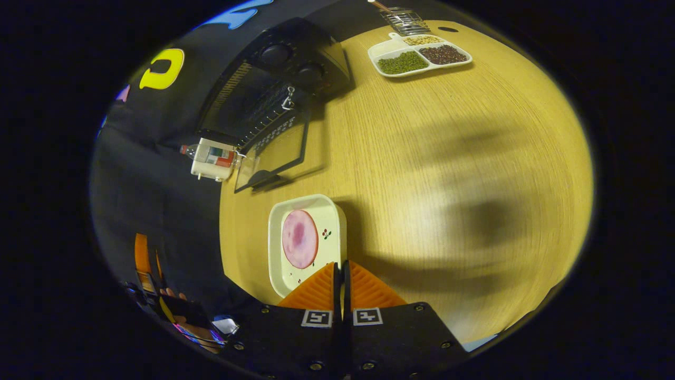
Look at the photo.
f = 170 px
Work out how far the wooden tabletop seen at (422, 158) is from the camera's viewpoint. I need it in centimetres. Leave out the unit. 15.8
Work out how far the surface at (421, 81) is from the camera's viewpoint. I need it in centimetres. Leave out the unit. 15.9
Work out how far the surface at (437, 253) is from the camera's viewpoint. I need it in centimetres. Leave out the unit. 13.3
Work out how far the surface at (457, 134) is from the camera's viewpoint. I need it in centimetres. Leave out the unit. 13.2
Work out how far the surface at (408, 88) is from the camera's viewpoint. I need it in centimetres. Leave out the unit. 17.1
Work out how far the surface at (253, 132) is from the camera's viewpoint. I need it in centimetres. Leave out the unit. 30.7
